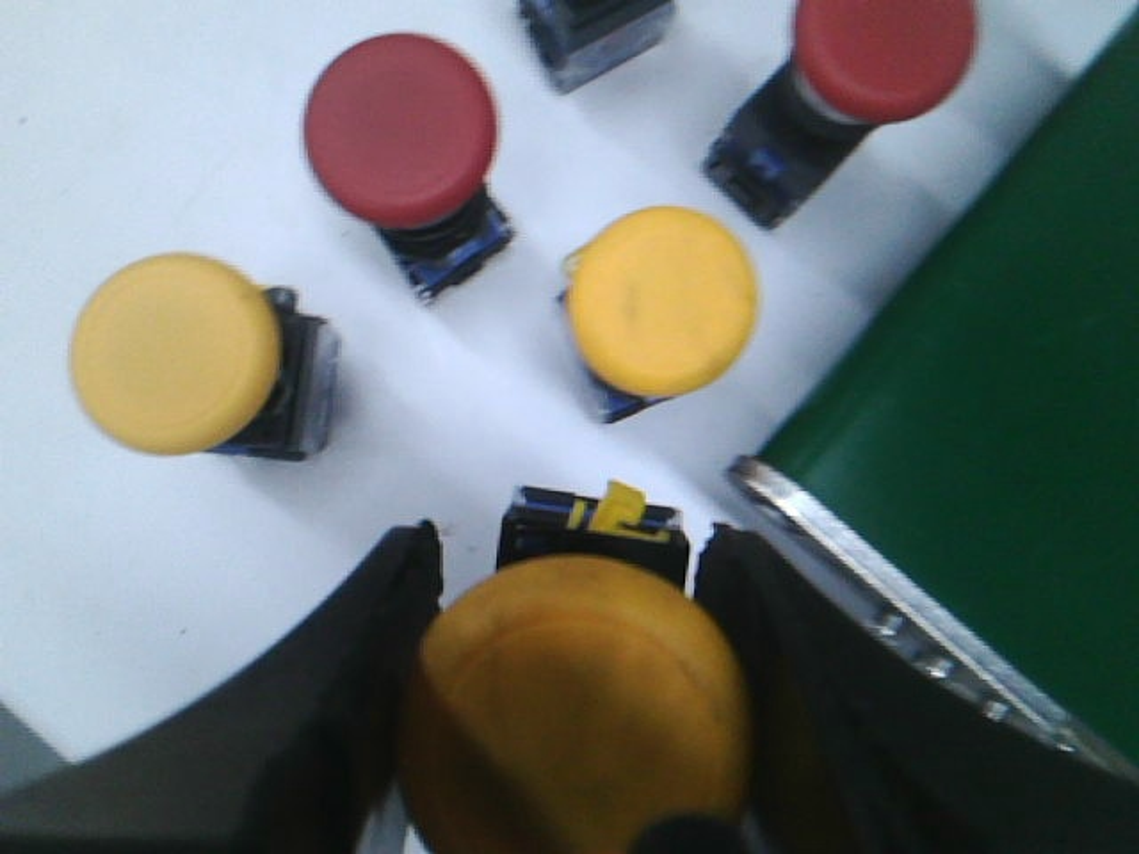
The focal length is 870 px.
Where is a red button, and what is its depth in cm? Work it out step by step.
Location: (401, 128)
Endpoints: (333, 61), (469, 197)
Size in the image = sqrt((469 - 333)**2 + (197 - 61)**2) = 192 px
Actual size ~ 3.7 cm
Depth = focal length * actual size / size in the image = 870 * 3.7 / 192 = 16.8 cm
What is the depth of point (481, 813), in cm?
9.1
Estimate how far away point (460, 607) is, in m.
0.099
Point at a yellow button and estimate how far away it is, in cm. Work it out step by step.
Location: (175, 342)
Endpoints: (176, 255), (176, 452)
Size in the image = 452 - 255 = 197 px
Actual size ~ 3.7 cm
Depth = focal length * actual size / size in the image = 870 * 3.7 / 197 = 16.3 cm
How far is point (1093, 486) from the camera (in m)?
0.177
